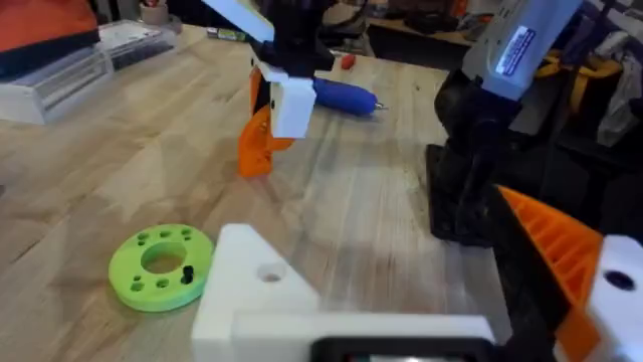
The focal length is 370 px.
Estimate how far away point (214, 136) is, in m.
0.532
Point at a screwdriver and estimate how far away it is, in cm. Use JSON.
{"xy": [345, 97], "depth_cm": 61.7}
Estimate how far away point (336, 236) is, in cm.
39.9
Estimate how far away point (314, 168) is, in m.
0.498
